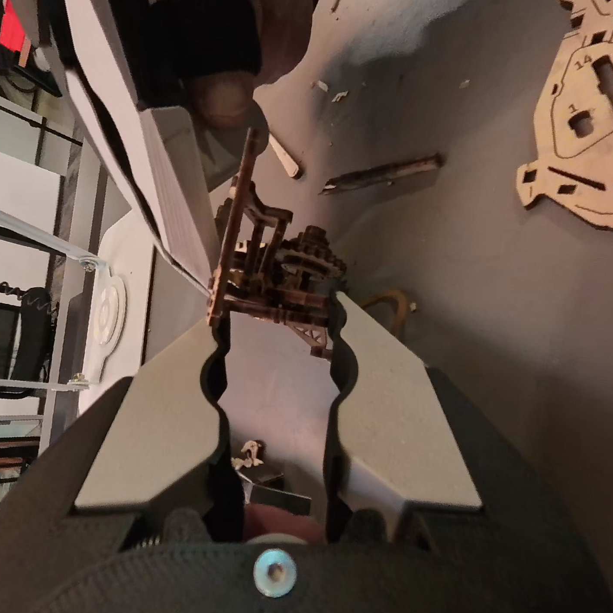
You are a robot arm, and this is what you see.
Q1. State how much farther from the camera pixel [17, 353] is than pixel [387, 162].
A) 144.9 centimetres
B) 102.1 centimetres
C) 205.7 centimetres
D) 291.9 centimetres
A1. A) 144.9 centimetres

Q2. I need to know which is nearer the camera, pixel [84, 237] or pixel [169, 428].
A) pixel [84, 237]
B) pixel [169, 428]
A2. B) pixel [169, 428]

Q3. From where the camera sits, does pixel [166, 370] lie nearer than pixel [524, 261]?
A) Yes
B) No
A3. A) Yes

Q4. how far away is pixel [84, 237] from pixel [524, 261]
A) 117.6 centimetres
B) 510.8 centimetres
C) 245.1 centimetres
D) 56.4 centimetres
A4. D) 56.4 centimetres

